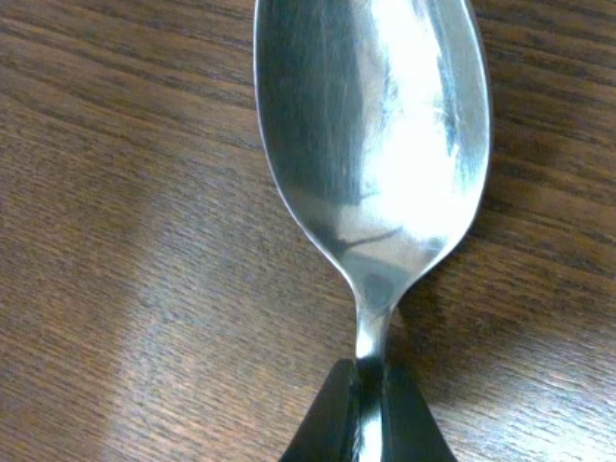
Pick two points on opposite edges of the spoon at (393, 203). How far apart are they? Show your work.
Physical size ≈ 3.6 cm
Edge pixels: (290, 213), (479, 196)
Size in the image = sqrt((479 - 290)^2 + (213 - 196)^2) = 190 px
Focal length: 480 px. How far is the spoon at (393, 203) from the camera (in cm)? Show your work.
Distance = focal length * physical size / size in the image = 480 * 3.6 / 190 = 9.1 cm
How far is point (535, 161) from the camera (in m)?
0.09
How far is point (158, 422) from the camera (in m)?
0.11
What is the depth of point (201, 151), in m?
0.10
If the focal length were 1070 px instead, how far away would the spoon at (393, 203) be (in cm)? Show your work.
Distance = focal length * physical size / size in the image = 1070 * 3.6 / 190 = 20.3 cm
